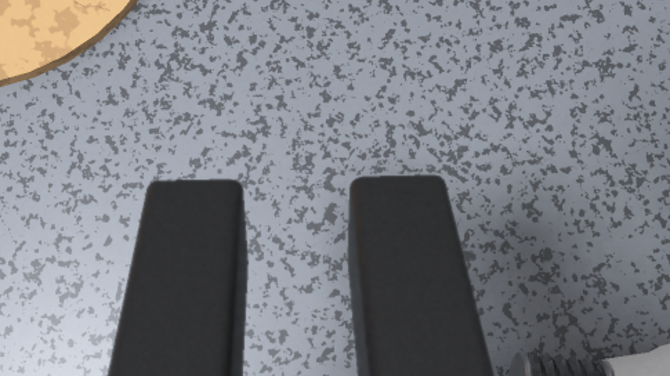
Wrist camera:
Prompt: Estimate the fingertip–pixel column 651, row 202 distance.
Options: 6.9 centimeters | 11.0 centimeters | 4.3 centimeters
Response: 11.0 centimeters

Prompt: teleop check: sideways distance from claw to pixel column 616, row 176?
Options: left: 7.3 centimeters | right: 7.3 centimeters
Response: right: 7.3 centimeters

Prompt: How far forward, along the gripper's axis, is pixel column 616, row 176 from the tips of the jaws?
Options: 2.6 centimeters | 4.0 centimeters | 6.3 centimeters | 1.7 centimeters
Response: 6.3 centimeters

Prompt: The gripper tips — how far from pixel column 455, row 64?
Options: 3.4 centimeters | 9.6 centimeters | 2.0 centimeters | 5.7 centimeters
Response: 9.6 centimeters

